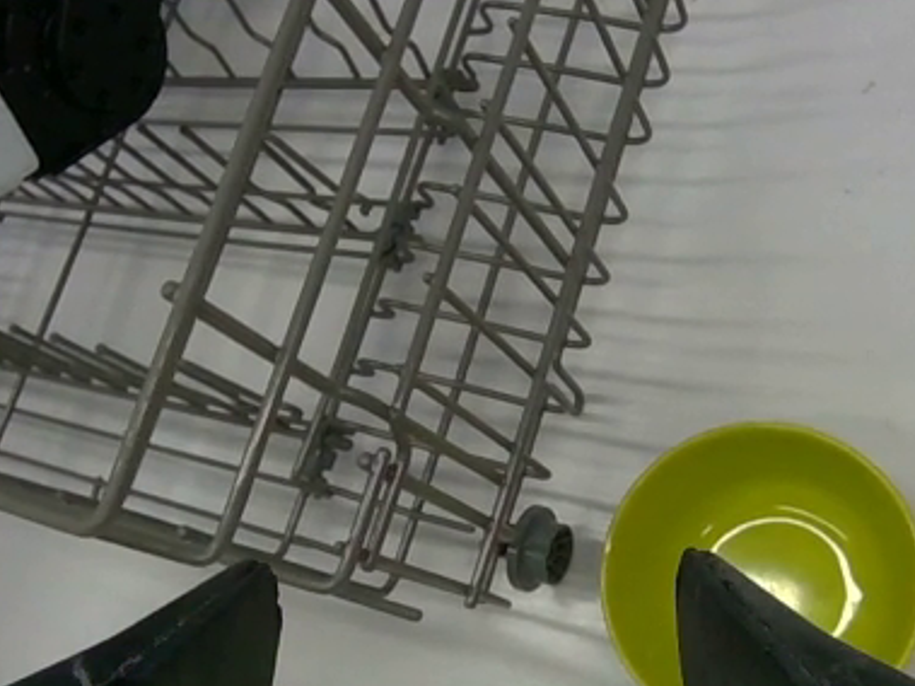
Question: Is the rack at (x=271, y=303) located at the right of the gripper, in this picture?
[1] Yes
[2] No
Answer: [2]

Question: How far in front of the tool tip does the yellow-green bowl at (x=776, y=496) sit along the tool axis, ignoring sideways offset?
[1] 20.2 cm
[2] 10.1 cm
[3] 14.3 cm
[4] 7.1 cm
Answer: [3]

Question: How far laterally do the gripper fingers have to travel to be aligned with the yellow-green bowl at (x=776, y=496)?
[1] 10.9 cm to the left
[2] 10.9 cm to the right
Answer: [2]

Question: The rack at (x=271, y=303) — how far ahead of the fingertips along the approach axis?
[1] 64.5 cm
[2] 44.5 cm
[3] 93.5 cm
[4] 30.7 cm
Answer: [4]

